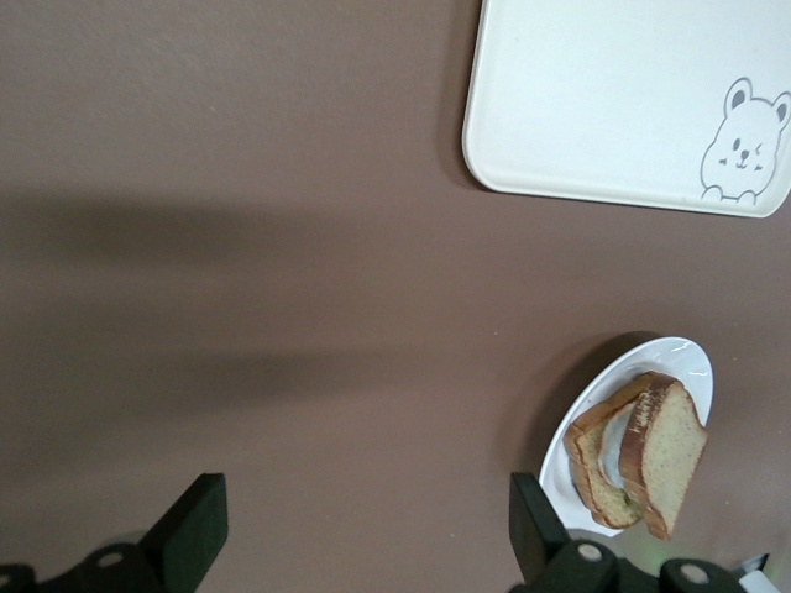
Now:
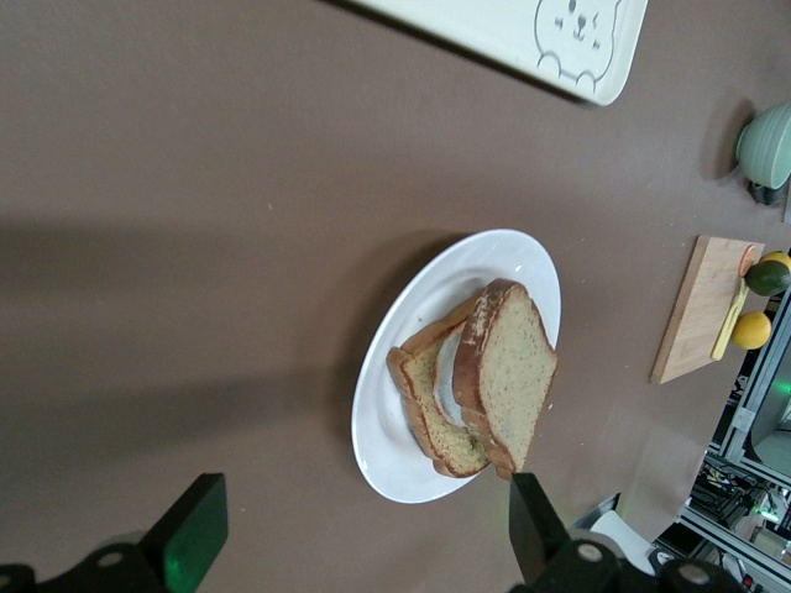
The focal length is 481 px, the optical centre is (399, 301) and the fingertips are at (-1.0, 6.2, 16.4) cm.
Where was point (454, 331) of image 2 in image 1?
[617, 413]
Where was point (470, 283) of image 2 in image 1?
[631, 371]
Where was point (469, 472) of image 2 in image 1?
[622, 525]
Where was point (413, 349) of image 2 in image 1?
[584, 426]
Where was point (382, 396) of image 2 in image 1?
[556, 460]
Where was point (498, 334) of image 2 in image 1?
[658, 423]
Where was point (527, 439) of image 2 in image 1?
[677, 505]
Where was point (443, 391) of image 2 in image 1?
[605, 459]
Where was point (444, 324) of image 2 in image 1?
[609, 405]
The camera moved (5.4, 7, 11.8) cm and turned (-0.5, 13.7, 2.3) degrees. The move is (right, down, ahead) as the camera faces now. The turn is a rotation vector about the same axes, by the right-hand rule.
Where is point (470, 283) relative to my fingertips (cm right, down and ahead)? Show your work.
Same point in image 1: (631, 371)
Lens distortion: small
With the camera's turn undone = (631, 371) rotated by (0.5, -13.7, -2.3) degrees = (504, 355)
Parallax in y = 355 − 283 = 72 px
Pixels from centre = 355 − 301 = 54 px
Depth = (focal length × move down − pixels from centre × move ahead) / parallax = (481 × 7 − 54 × 11.8) / 72 = (3367 − 637.2) / 72 = 2729.8 / 72 = 37.9 cm
Right of the camera = (x − centre x) × depth / focal length = (470 − 399) × 37.9 / 481 = 5.6 cm
Down from the camera = (y − centre y) × depth / focal length = (283 − 301) × 37.9 / 481 = -1.4 cm
Offset = (right, down, depth) − fingertips = (5.6, -1.4, 37.9) − (-1.0, 6.2, 16.4) = (6.6, -7.6, 21.5) cm
Between the fingers? no
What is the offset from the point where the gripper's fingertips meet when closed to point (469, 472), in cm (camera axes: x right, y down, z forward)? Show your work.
Same point in image 1: (622, 525)
Lens distortion: small, but the parallax is too slight for a reliable depth
Estimated depth ≈ 38.8 cm
Right of the camera = (x − centre x) × depth / focal length = (469 − 399) × 38.8 / 481 = 5.6 cm
Down from the camera = (y − centre y) × depth / focal length = (472 − 301) × 38.8 / 481 = 13.8 cm
Offset = (right, down, depth) − fingertips = (5.6, 13.8, 38.8) − (-1.0, 6.2, 16.4) = (6.6, 7.6, 22.4) cm
Between the fingers? no
